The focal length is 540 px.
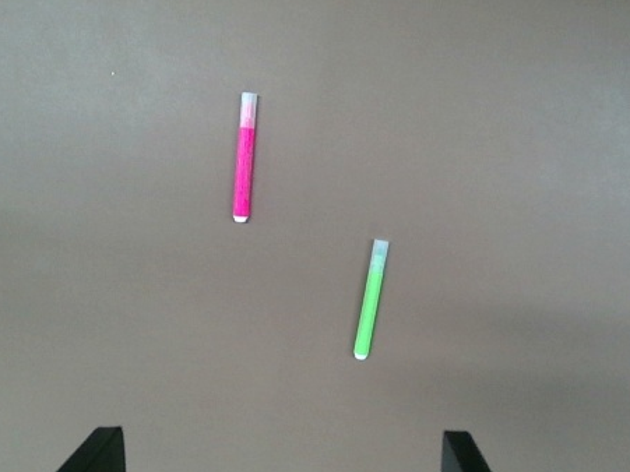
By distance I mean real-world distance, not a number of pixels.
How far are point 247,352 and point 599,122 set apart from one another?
1.467 feet

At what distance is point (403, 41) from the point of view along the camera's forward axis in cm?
55.2

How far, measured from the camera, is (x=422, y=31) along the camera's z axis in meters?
0.550

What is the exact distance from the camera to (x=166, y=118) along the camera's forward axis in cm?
57.1

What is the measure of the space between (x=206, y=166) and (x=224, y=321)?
17.0cm

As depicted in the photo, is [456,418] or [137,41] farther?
[456,418]

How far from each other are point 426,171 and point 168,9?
313 millimetres

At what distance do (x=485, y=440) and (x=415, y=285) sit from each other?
198 mm

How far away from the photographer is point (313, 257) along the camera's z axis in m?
0.583

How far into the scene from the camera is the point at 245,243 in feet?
1.917

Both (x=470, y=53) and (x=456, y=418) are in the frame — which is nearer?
(x=470, y=53)

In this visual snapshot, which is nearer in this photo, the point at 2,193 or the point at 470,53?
the point at 470,53

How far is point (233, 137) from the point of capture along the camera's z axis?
57.1 cm

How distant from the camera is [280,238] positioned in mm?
582

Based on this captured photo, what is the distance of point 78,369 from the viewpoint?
2.001 feet

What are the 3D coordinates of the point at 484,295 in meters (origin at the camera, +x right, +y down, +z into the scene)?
(0.183, 0.064, 0.581)

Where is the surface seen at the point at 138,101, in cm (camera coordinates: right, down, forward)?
(-18.4, -14.1, 57.0)

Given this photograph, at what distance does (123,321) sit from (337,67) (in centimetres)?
35.9

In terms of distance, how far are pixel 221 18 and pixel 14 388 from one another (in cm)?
47.2

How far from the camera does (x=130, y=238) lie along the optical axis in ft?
1.931

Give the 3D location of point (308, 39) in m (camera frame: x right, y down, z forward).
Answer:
(-0.007, -0.200, 0.555)
